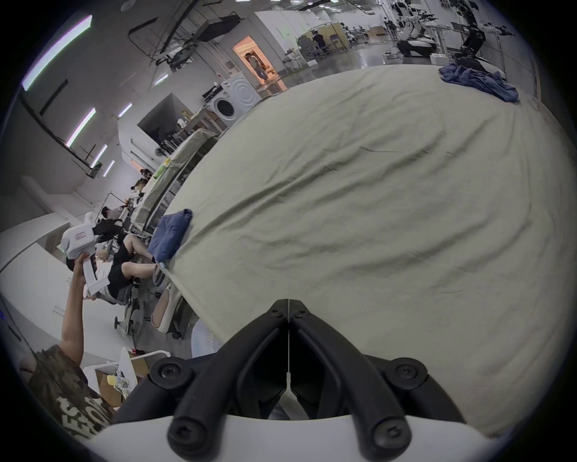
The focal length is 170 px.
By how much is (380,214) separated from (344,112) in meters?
0.333

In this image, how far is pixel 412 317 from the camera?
4.87 inches

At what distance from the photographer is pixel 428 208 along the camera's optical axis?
0.532 ft

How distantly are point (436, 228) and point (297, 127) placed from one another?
43.4cm

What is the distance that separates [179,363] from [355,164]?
305mm

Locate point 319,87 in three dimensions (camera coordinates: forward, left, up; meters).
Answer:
(0.580, -0.140, 0.643)

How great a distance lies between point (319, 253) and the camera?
213mm

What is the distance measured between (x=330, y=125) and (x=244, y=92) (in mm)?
2752

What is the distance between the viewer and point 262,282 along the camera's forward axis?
23.4 centimetres

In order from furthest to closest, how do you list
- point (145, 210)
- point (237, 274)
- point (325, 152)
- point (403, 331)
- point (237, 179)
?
point (145, 210) → point (237, 179) → point (325, 152) → point (237, 274) → point (403, 331)

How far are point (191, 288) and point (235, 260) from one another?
0.453 feet

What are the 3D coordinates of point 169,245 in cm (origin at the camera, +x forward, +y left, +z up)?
(42.4, 35.0, -4.0)

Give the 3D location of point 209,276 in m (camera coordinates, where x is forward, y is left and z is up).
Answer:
(0.299, 0.150, -0.087)

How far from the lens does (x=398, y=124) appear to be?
24.8 cm

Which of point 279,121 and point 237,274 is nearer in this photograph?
point 237,274

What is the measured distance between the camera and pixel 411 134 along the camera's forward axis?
0.728ft

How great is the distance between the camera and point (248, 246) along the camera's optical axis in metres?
0.284

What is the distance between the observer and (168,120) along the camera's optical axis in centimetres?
445.5

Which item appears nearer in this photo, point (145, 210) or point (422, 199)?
point (422, 199)

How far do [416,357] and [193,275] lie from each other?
39.9 cm

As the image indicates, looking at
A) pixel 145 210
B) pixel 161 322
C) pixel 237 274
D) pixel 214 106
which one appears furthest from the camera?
pixel 214 106

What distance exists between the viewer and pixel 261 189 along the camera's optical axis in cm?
34.3

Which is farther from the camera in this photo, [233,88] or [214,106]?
[214,106]
